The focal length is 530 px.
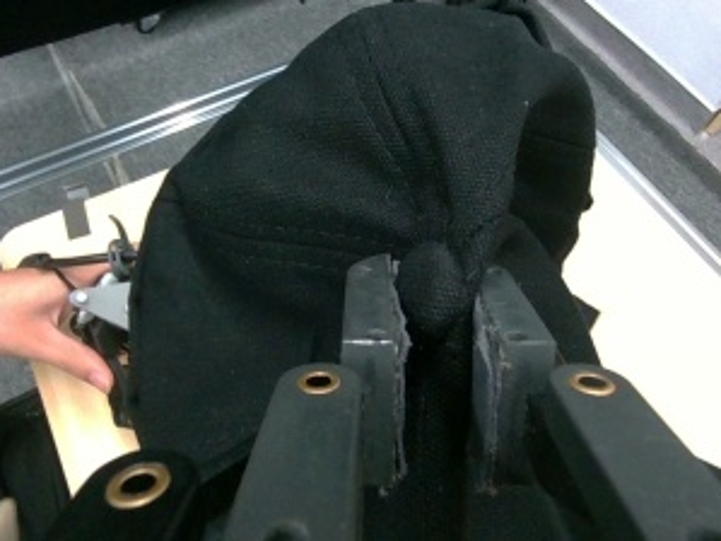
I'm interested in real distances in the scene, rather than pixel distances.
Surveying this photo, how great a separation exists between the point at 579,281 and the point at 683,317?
4.03 inches

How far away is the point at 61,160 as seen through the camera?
51.27 inches

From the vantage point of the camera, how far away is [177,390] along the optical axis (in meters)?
0.15

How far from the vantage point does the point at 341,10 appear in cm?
160.8

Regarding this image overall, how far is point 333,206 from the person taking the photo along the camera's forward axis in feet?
0.37

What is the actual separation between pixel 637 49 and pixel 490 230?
1.67m

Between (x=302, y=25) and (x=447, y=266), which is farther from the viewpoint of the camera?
(x=302, y=25)

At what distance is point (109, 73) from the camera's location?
144.1 centimetres

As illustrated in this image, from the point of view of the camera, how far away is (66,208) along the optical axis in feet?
1.70

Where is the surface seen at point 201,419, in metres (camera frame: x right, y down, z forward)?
(-0.042, 0.039, 0.139)

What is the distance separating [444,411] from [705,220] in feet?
4.78

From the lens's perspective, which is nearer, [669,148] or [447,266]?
[447,266]

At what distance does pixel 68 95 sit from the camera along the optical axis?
4.597 feet

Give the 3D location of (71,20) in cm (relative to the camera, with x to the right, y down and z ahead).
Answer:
(-74.8, -64.6, 136.5)

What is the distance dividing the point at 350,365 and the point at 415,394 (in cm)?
2.0

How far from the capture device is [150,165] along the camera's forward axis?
132.6 centimetres

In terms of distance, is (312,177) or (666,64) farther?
(666,64)

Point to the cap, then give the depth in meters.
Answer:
[374, 158], 0.110 meters
